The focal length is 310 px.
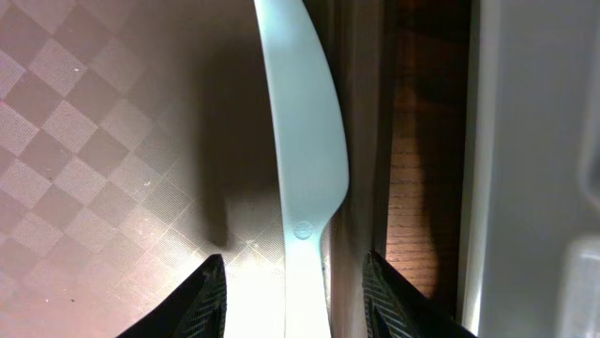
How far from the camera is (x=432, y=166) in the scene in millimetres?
107

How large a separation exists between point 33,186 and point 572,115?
180 millimetres

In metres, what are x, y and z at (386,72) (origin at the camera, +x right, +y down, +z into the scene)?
(0.028, -0.030, 0.096)

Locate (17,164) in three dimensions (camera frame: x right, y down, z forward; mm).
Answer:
(-90, -1, 97)

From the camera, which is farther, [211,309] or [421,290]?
[421,290]

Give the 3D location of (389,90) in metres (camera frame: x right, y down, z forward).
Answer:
(0.030, -0.025, 0.098)

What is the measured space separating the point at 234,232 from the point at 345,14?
3.13 inches

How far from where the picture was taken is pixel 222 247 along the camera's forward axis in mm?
107

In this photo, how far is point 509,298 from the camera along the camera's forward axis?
11.8 centimetres

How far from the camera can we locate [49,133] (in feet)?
0.31

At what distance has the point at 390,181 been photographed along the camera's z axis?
0.11 metres

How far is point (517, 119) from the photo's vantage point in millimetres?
103

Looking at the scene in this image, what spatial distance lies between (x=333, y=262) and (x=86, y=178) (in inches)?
3.48

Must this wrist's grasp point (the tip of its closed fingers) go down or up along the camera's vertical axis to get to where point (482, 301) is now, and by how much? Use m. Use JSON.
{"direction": "down", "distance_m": 0.018}

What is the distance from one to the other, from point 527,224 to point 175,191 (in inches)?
4.98

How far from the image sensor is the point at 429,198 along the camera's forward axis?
0.11m

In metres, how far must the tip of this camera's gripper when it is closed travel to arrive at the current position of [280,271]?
0.02

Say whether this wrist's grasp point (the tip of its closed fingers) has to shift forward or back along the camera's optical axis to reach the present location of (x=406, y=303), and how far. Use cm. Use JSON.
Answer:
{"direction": "back", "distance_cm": 3.1}

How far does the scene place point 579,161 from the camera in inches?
4.10

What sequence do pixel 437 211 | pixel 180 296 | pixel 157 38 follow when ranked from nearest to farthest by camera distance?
1. pixel 180 296
2. pixel 157 38
3. pixel 437 211

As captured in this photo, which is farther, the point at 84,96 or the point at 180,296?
the point at 84,96

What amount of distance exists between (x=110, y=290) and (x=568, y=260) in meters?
0.17

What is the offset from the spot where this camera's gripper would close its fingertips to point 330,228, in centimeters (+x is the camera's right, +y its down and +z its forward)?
(1.2, -1.4, 1.1)

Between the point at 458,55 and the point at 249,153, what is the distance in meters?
0.08

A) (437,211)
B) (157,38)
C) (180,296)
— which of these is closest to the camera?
(180,296)

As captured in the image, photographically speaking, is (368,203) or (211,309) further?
(368,203)

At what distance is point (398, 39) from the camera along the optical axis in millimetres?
96
